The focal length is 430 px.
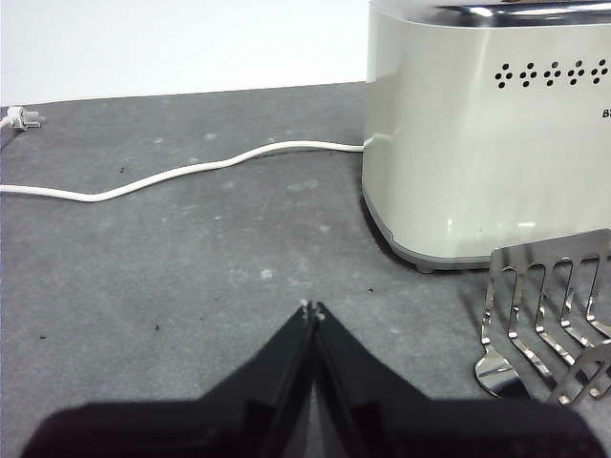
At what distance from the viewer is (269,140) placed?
545 millimetres

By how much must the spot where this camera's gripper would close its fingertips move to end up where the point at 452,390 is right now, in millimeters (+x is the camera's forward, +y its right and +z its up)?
(106, 77, -62)

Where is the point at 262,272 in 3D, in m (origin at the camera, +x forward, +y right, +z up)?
(0.328, -0.038, -0.033)

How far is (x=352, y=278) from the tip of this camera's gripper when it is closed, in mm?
188

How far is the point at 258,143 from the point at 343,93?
0.735 feet

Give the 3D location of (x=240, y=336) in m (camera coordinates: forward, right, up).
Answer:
(0.275, -0.046, -0.068)

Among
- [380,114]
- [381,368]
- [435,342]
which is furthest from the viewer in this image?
[380,114]

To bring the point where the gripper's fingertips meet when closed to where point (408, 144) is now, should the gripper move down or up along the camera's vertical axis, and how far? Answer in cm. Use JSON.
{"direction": "up", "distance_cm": 8.1}

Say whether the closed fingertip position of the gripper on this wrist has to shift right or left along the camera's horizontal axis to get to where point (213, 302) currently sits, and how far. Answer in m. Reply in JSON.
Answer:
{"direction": "left", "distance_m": 0.069}

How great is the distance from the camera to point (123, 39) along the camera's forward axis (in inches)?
26.21

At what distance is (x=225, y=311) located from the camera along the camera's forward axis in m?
0.295

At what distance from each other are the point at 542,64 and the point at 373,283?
0.554 feet

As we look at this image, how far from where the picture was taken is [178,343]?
0.272 meters

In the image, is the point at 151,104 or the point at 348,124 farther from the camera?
the point at 151,104

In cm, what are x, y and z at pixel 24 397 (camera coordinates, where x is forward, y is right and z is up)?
(24.3, -16.2, -9.4)

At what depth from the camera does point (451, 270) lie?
12.59 inches

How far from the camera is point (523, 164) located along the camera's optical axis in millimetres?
257

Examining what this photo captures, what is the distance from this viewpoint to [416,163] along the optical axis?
273 mm

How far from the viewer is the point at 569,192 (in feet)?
0.892

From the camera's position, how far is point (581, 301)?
0.295 m

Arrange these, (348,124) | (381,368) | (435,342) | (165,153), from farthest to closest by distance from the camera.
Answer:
1. (348,124)
2. (165,153)
3. (435,342)
4. (381,368)

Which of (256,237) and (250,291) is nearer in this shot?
(250,291)

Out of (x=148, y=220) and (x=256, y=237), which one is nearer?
(x=256, y=237)

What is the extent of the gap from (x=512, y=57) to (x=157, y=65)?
61.3 cm

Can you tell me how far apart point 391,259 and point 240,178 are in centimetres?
20.1

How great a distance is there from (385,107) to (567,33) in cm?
11.1

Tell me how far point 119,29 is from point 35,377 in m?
0.575
